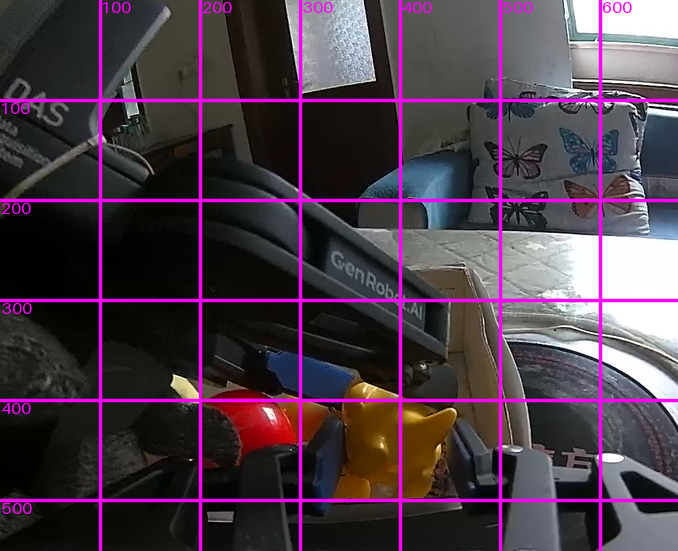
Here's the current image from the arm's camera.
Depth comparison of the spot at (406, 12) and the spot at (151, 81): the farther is the spot at (151, 81).
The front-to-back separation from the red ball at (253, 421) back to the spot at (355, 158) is 7.2 ft.
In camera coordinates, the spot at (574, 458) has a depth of 0.7 ft.
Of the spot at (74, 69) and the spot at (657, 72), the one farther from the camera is the spot at (657, 72).
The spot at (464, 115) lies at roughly 6.0 ft from the camera.
